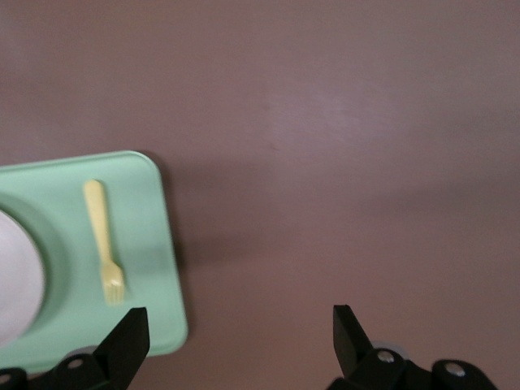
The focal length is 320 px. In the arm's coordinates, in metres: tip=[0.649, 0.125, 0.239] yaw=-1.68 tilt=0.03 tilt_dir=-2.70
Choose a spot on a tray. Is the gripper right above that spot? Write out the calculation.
Tray: at (41, 192)
Spot straight below the gripper: (248, 217)
Offset right in the image ≈ -0.253 m
Offset up in the image ≈ 0.035 m
Image right, in the arm's axes = (cos(yaw), sin(yaw)) = (cos(-1.68), sin(-1.68)) = (-0.109, -0.994)
Image up, in the arm's axes = (-sin(yaw), cos(yaw)) = (0.994, -0.109)
Move = offset right · image right + offset up · image up = -0.253 · (-0.109, -0.994) + 0.035 · (0.994, -0.109) = (0.062, 0.248) m
New position = tip + move = (0.649, 0.125) + (0.062, 0.248) = (0.711, 0.373) m
Distance to move = √(0.062² + 0.248²) = 0.256 m
Lined up (within 0.02 m)? 0.256 ≥ 0.02, so no
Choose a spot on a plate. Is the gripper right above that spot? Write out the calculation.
Plate: at (22, 280)
Spot straight below the gripper: (248, 217)
Offset right in the image ≈ -0.288 m
Offset up in the image ≈ -0.077 m
Image right, in the arm's axes = (cos(yaw), sin(yaw)) = (cos(-1.68), sin(-1.68)) = (-0.109, -0.994)
Image up, in the arm's axes = (-sin(yaw), cos(yaw)) = (0.994, -0.109)
Move = offset right · image right + offset up · image up = -0.288 · (-0.109, -0.994) + (-0.077) · (0.994, -0.109) = (-0.045, 0.295) m
New position = tip + move = (0.649, 0.125) + (-0.045, 0.295) = (0.604, 0.420) m
Distance to move = √((-0.045)² + 0.295²) = 0.298 m
Lined up (within 0.02 m)? 0.298 ≥ 0.02, so no
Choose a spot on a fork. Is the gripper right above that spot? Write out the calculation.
Fork: at (112, 279)
Spot straight below the gripper: (248, 217)
Offset right in the image ≈ -0.176 m
Offset up in the image ≈ -0.078 m
Image right, in the arm's axes = (cos(yaw), sin(yaw)) = (cos(-1.68), sin(-1.68)) = (-0.109, -0.994)
Image up, in the arm's axes = (-sin(yaw), cos(yaw)) = (0.994, -0.109)
Move = offset right · image right + offset up · image up = -0.176 · (-0.109, -0.994) + (-0.078) · (0.994, -0.109) = (-0.058, 0.183) m
New position = tip + move = (0.649, 0.125) + (-0.058, 0.183) = (0.591, 0.308) m
Distance to move = √((-0.058)² + 0.183²) = 0.192 m
Lined up (within 0.02 m)? 0.192 ≥ 0.02, so no
